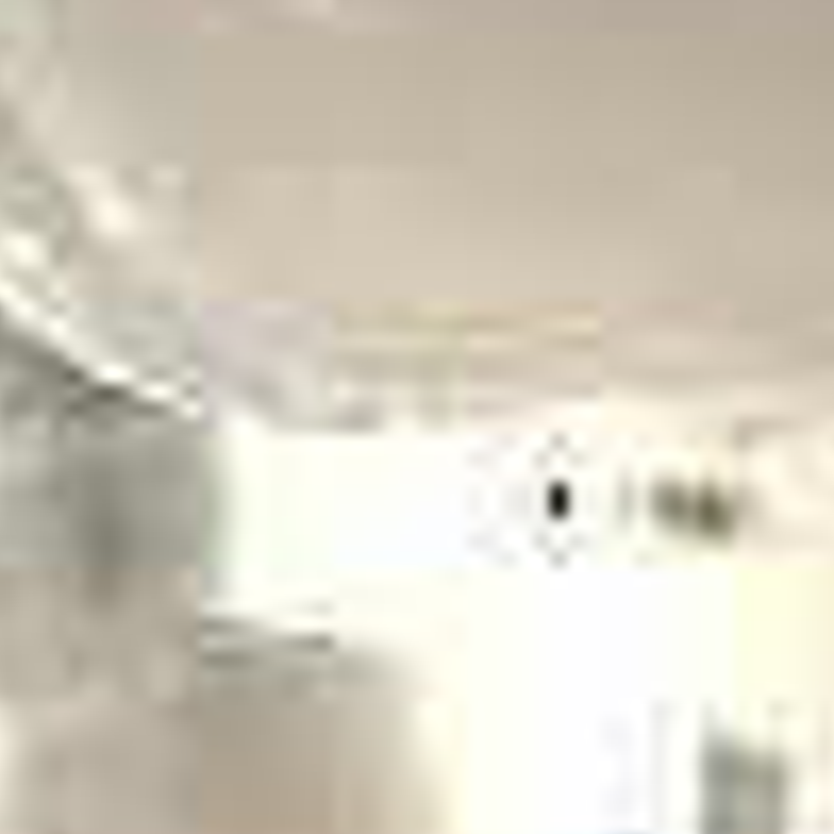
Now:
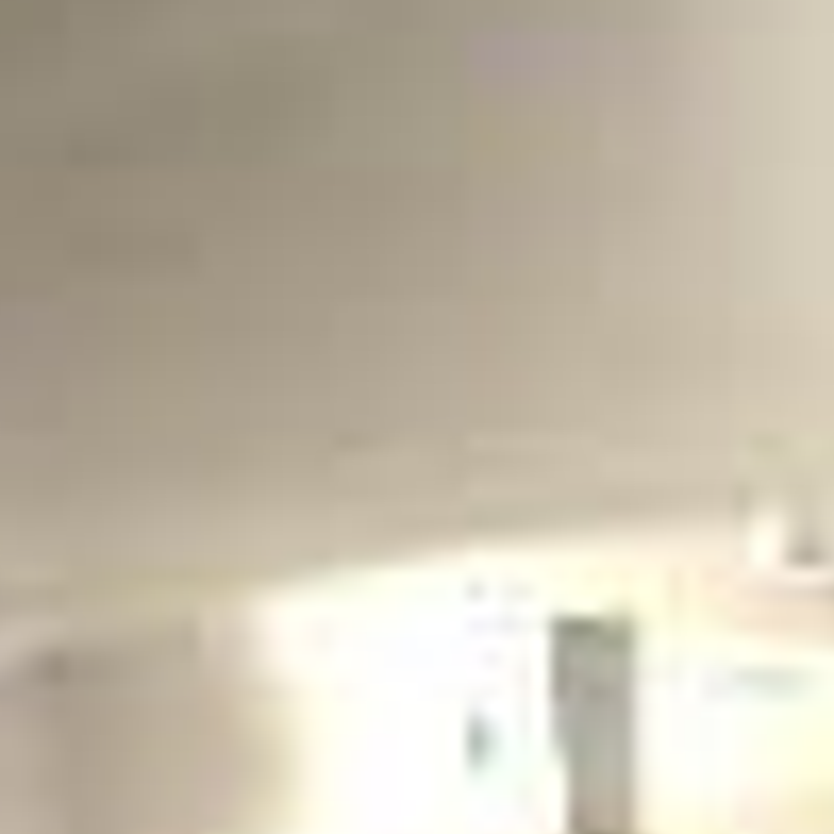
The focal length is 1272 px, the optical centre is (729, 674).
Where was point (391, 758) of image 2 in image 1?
out of view
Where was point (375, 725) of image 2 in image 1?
[522, 828]
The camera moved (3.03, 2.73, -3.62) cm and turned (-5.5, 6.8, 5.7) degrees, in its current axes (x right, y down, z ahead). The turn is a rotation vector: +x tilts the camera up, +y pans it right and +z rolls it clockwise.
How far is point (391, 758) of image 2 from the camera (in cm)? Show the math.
Match in image 1: out of view, so can't triangulate
Depth by eye ≈ 355.2 cm
